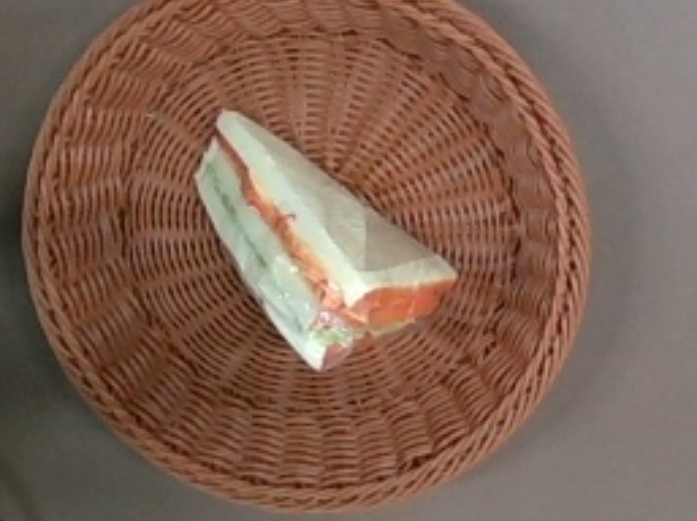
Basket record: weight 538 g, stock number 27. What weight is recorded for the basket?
The recorded weight of the basket is 538 g.
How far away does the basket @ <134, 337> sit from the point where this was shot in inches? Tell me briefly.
Estimated at 24.0 inches.
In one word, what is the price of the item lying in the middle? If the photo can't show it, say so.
Unknown
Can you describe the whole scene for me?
A round, reddish-brown woven basket sits on a plain grey surface, seen from above. Inside it lies a wedge-shaped sandwich with pale bread and an orange-red filling, which looks like it is in clear wrapping.
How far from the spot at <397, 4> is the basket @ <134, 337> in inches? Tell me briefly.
About 9.4 inches apart.
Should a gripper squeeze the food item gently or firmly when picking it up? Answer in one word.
Gently
